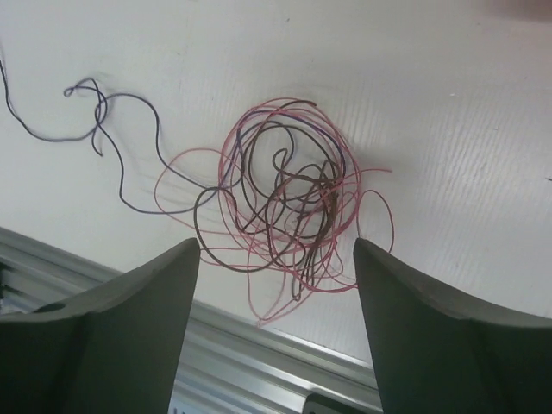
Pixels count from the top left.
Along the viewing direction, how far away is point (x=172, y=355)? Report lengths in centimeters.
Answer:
11.5 centimeters.
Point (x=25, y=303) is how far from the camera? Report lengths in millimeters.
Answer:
426 millimeters.
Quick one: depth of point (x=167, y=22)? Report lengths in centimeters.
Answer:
28.5 centimeters.
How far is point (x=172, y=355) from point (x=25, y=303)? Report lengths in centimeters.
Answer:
42.8 centimeters.
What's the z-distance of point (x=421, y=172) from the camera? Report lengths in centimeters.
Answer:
24.3 centimeters.
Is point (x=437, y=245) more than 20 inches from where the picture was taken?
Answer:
No.
